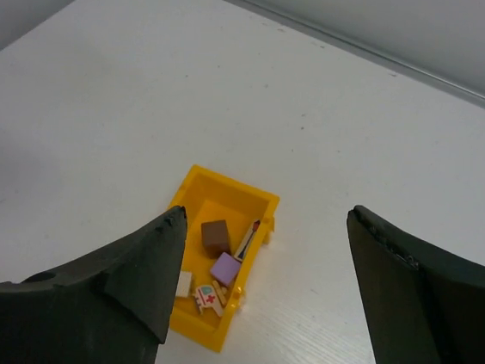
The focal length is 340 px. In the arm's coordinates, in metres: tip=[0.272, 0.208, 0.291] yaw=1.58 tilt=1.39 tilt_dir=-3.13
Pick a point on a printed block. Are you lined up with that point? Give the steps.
Printed block: at (208, 297)
Where the gripper would land if it went straight down: (265, 310)
Error right in the picture ≈ -0.069 m
Error up in the picture ≈ 0.014 m
Picture right, in the arm's axes = (cos(yaw), sin(yaw)) = (cos(1.58), sin(1.58)) = (-0.009, 1.000)
Picture up, in the arm's axes = (-sin(yaw), cos(yaw)) = (-1.000, -0.009)
Move = error right × picture right + error up × picture up = -0.069 × (-0.009, 1.000) + 0.014 × (-1.000, -0.009) = (-0.013, -0.069) m
Target = tip + move = (0.272, 0.208) + (-0.013, -0.069) = (0.259, 0.139) m
Distance to move = √((-0.013)² + (-0.069)²) = 0.070 m
Lined up (within 0.02 m)? 0.070 ≥ 0.02, so no
